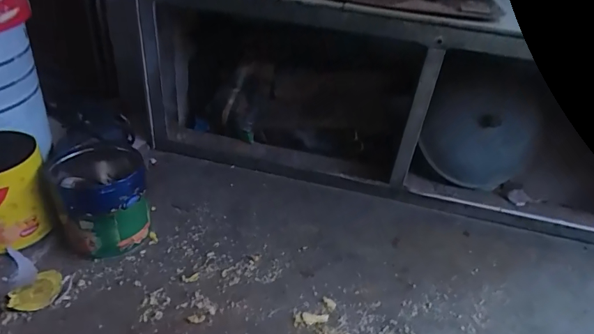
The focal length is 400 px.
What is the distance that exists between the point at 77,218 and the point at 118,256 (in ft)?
0.33

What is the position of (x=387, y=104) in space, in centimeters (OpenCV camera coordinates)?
(20.7, -14.3, 91.9)

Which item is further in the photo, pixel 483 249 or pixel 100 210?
pixel 483 249

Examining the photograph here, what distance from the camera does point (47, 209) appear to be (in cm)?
68.4

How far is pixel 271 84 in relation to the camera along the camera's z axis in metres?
0.95

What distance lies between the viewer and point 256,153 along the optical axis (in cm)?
95.8

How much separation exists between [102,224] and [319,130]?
0.55 meters

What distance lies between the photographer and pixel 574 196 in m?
1.00

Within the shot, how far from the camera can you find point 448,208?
0.88 m

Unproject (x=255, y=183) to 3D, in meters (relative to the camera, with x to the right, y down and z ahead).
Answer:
(-0.093, 0.037, 0.889)

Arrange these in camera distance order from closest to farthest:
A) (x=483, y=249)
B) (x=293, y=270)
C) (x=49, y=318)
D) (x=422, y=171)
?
1. (x=49, y=318)
2. (x=293, y=270)
3. (x=483, y=249)
4. (x=422, y=171)

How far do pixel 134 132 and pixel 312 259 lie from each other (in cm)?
48.1

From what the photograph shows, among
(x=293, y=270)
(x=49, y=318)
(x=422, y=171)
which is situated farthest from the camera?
(x=422, y=171)

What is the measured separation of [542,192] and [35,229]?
3.342 feet

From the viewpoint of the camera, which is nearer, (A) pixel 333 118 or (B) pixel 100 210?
(B) pixel 100 210

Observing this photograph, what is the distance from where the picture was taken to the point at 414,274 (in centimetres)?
74.2

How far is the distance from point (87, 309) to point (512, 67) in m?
1.15

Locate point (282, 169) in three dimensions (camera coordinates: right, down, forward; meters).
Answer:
(-0.035, 0.006, 0.922)

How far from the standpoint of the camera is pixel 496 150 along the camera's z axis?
886 millimetres

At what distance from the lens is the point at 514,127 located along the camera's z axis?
0.86 m

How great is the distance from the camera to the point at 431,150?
0.88m

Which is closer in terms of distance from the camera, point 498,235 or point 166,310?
point 166,310

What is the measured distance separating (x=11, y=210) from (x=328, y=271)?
529 millimetres
